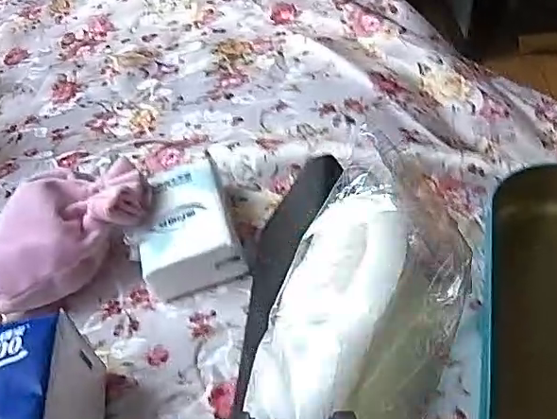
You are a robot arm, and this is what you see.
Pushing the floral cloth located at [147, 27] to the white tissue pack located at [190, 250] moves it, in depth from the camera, closer
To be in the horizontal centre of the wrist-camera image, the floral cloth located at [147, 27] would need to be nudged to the right.
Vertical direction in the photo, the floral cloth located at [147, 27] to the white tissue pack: down.
